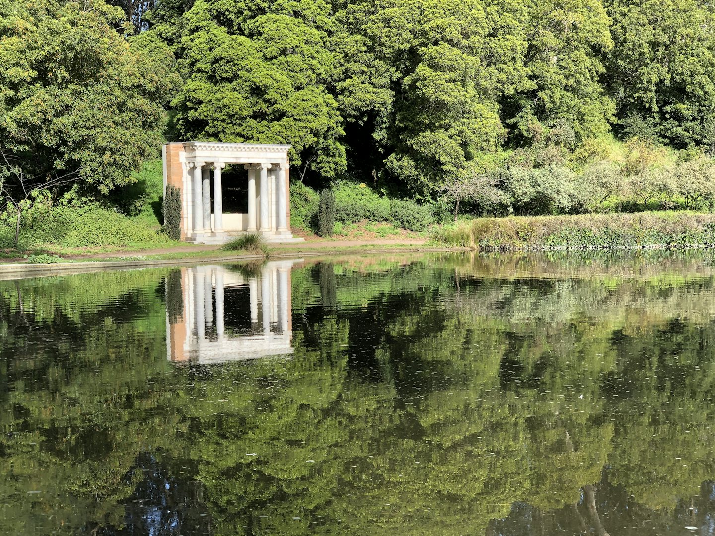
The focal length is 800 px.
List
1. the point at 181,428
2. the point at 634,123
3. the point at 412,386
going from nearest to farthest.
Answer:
the point at 181,428 → the point at 412,386 → the point at 634,123

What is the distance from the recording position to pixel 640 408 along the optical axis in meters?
8.27

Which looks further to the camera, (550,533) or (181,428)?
(181,428)

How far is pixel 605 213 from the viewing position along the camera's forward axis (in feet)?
142

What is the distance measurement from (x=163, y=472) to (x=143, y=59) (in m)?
37.1

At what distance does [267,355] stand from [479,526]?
6.44 metres

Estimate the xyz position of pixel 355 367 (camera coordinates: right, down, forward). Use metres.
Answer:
(-0.02, 1.33, 10.70)

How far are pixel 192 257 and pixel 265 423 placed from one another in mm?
24789

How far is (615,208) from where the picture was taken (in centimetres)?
4828

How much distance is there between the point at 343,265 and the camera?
29.8m

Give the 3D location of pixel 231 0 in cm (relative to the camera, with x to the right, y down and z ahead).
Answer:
(-725, -1534, 4575)

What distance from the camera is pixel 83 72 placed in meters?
35.3

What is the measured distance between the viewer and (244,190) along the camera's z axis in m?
46.8

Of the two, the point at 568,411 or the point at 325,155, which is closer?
the point at 568,411

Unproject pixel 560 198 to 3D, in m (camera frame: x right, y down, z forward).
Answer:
(11.21, -3.83, 44.06)

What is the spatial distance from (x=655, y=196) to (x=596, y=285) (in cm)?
2952

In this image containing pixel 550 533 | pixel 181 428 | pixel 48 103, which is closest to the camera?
pixel 550 533

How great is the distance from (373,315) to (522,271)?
36.5 ft

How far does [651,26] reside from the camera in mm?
59844

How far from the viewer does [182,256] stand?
3219cm

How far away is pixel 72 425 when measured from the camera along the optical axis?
805 centimetres

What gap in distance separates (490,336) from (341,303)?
5.42 meters

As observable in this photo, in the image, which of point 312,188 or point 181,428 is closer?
point 181,428
